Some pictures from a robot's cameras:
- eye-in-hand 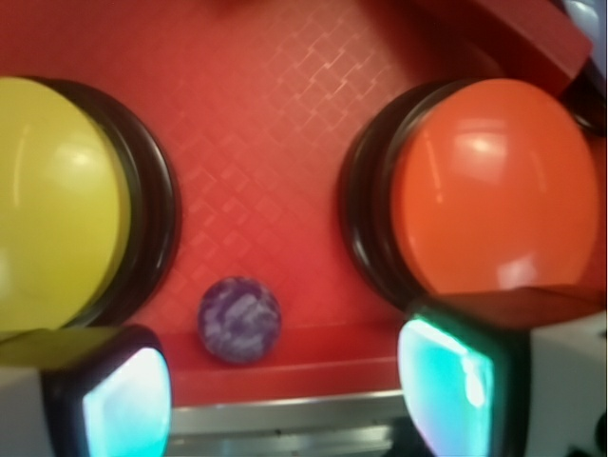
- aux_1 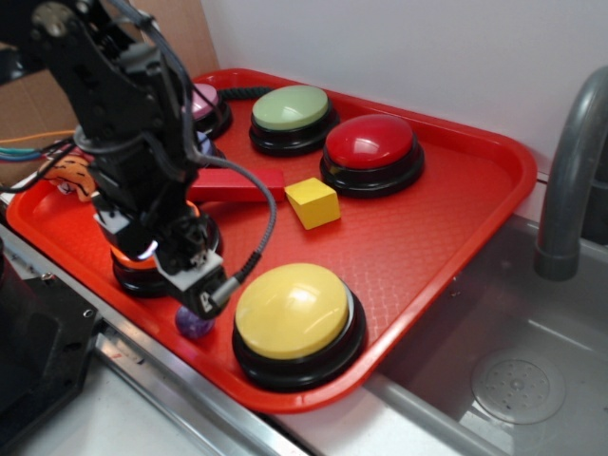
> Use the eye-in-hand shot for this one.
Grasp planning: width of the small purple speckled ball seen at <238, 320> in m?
0.024
